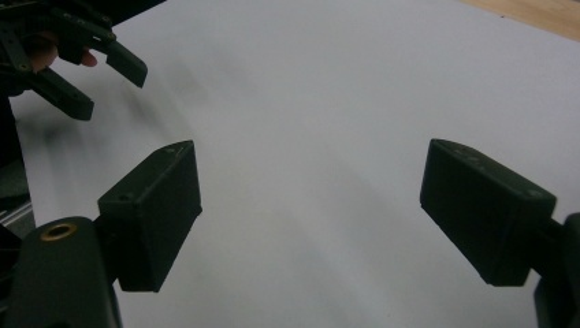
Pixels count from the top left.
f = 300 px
Find out if the spot at pixel (539,32) is farther than 20 cm from the camera -> Yes
Out of the spot at pixel (393,196) and the spot at pixel (97,89), which one is the farther away? Reply in plain English. -> Looking at the spot at pixel (393,196) and the spot at pixel (97,89), the one further back is the spot at pixel (97,89).
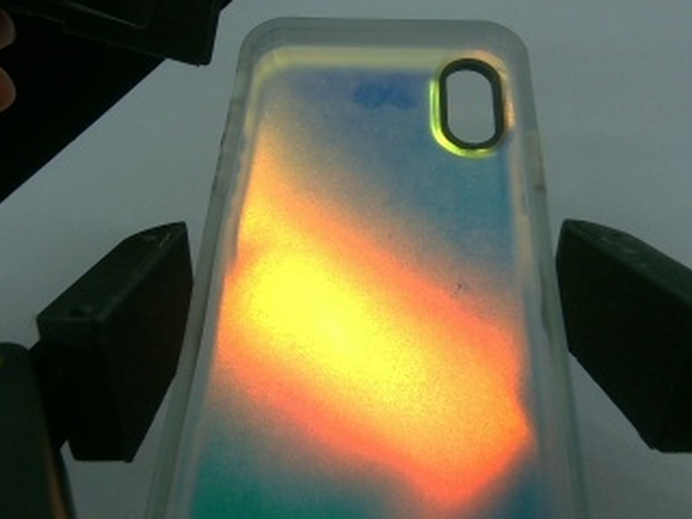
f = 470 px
Find out if the spot at pixel (554,269) is farther than 18 cm from the camera -> No
Out of the spot at pixel (630,249) and the spot at pixel (615,135), which one is the farther away? Reply in plain English. -> Looking at the spot at pixel (630,249) and the spot at pixel (615,135), the one further back is the spot at pixel (615,135).
